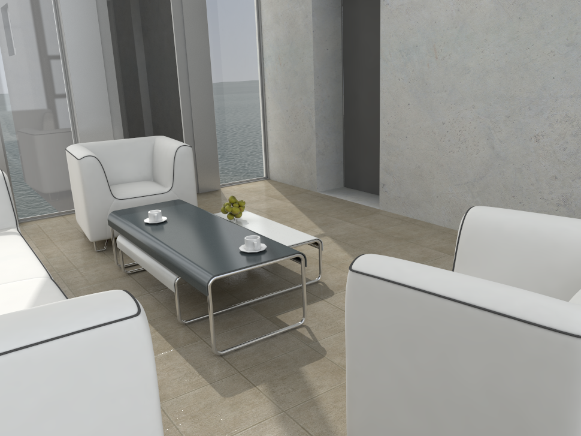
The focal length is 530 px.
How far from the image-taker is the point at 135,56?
16.1 ft

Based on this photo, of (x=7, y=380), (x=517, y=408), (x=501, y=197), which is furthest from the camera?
(x=501, y=197)

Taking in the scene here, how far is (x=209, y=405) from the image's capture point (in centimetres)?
204

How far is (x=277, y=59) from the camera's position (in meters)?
5.51

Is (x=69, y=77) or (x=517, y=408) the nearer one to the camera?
(x=517, y=408)

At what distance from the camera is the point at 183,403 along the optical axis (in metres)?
2.06

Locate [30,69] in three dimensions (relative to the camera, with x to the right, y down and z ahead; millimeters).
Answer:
(-2205, -1254, 4521)

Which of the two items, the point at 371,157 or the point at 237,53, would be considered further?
the point at 237,53

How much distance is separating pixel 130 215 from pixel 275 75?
2.87 meters

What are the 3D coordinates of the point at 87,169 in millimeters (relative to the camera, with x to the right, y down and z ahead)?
(-1396, -333, 3661)

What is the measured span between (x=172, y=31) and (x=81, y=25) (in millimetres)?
838

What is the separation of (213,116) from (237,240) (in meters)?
2.99

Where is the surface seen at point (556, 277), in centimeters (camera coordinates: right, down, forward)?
(87, 19, 172)

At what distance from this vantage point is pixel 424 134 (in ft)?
13.4

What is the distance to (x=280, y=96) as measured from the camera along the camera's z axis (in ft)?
18.4

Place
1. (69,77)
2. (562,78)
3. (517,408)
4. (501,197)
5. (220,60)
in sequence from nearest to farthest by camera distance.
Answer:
(517,408) < (562,78) < (501,197) < (69,77) < (220,60)

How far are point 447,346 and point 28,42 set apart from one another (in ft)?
14.6

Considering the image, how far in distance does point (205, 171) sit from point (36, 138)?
5.27 ft

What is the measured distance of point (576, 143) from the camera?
3.13 meters

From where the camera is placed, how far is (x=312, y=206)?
485 cm

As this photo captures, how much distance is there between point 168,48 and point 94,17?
2.31 ft

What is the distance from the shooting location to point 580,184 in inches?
124

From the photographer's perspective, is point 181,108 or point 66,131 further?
point 181,108
